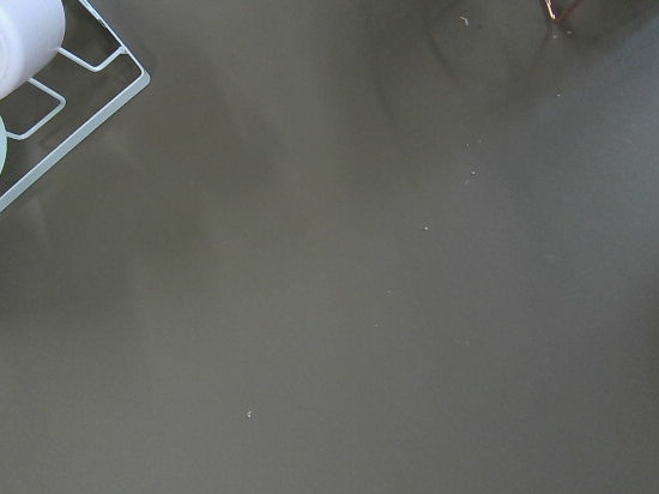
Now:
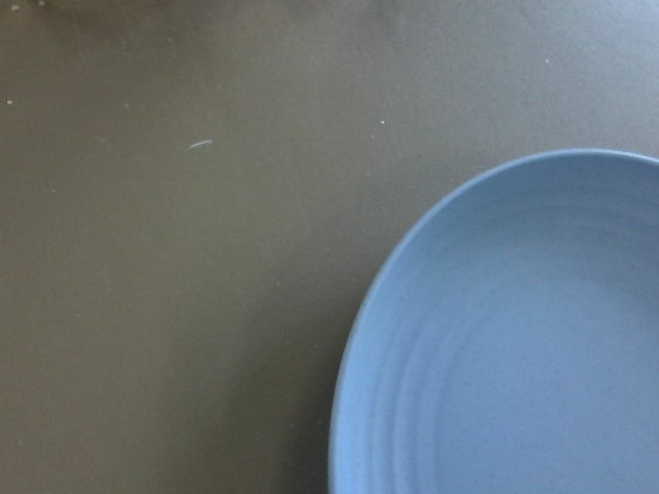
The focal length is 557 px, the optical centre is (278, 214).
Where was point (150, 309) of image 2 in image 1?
[642, 210]
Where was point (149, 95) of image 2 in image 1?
[635, 87]
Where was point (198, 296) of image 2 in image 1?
out of view
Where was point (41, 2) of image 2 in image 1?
[569, 32]
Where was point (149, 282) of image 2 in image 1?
[640, 196]
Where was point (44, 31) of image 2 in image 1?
[572, 50]
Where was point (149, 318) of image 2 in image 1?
[641, 215]
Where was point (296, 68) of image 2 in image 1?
out of view
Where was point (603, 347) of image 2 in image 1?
out of view
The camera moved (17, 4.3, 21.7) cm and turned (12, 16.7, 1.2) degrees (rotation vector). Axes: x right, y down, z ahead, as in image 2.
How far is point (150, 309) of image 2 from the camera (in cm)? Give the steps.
Match in image 1: (642, 210)
Lens distortion: small
With the camera's turn undone = (642, 210) rotated by (-12, -16.7, -1.2) degrees = (447, 317)
Shift in x = 447 - 150 = 297 px
Pixels from centre = 447 - 278 = 169 px
Depth = (focal length * move right - pixels from centre * move ahead) / shift = (557 * 17 - 169 * 21.7) / 297 = (9469 - 3667.3) / 297 = 5801.7 / 297 = 19.5 cm
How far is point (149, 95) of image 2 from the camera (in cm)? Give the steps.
Match in image 1: (635, 87)
Lens distortion: small
With the camera's turn undone = (635, 87) rotated by (-12, -16.7, -1.2) degrees = (430, 210)
Shift in x = 430 - 149 = 281 px
Pixels from centre = 430 - 278 = 152 px
Depth = (focal length * move right - pixels from centre * move ahead) / shift = (557 * 17 - 152 * 21.7) / 281 = (9469 - 3298.4) / 281 = 6170.6 / 281 = 22.0 cm
